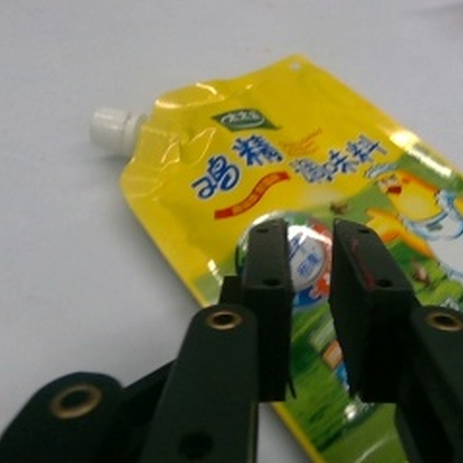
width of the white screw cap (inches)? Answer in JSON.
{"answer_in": 0.9}

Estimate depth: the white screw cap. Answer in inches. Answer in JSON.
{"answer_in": 7.9}

